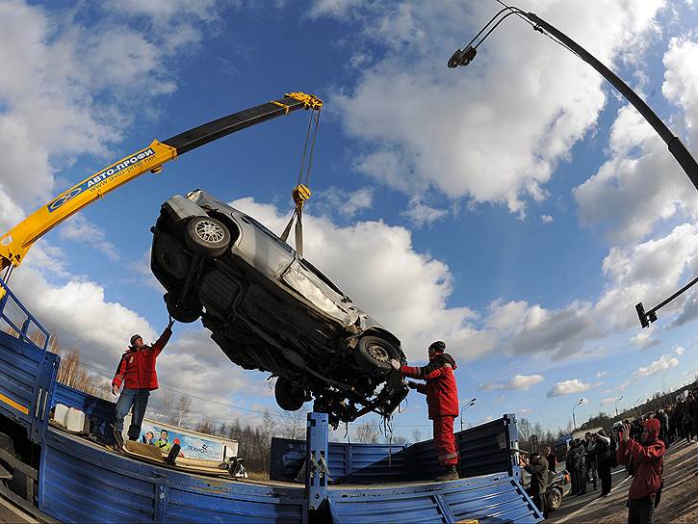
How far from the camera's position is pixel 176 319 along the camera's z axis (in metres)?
6.18

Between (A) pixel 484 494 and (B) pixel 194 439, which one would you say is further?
(B) pixel 194 439

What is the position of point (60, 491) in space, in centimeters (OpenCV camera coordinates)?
(-224, 178, 331)

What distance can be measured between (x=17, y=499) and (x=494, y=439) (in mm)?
4984

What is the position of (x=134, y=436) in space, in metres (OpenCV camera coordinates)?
(-2.87, 2.34, 5.73)

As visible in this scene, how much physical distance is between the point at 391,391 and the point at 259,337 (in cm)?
196

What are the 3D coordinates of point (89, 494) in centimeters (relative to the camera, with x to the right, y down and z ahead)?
(-197, 176, 324)

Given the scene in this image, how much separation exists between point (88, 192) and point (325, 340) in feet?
19.3

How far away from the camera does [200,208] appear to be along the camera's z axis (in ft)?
18.2

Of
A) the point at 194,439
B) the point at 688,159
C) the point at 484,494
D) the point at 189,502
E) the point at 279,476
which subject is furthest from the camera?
the point at 194,439

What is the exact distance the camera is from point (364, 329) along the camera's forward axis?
5.72 m

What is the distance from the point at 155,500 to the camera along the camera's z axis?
10.4 ft

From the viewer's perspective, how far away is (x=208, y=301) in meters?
5.65

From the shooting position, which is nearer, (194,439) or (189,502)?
(189,502)

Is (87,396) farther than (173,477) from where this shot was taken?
Yes

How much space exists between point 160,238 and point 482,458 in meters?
5.12

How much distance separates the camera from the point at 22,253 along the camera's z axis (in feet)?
24.9

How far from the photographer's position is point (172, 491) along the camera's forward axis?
322cm

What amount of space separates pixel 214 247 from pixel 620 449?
529 cm

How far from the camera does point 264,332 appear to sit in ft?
18.5

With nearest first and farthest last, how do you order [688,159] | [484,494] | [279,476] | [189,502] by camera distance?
[189,502] → [484,494] → [688,159] → [279,476]

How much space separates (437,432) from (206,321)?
3.48 m

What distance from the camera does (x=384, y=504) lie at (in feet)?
12.0
